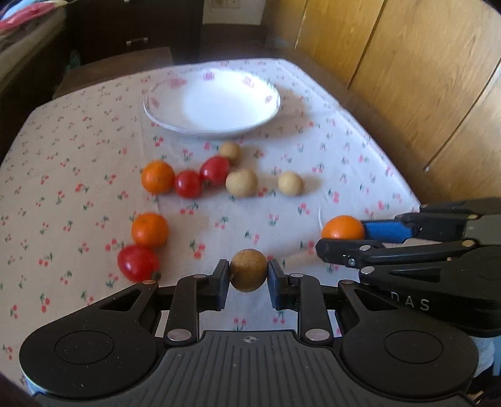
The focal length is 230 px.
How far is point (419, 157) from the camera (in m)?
0.577
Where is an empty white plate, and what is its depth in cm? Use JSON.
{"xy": [266, 85], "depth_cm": 31.5}
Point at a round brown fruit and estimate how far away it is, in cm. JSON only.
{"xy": [249, 270], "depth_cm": 14.5}
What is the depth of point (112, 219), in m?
0.203
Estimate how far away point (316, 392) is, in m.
0.039
